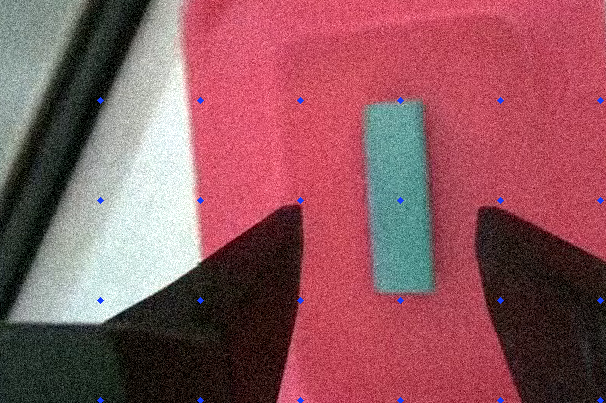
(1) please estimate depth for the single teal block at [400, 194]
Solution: Approx. 0.195 m.
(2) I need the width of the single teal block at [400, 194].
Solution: Approx. 0.024 m.
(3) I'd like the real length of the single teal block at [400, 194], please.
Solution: Approx. 0.075 m.
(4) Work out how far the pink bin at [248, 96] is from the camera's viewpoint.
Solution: Approx. 0.211 m.
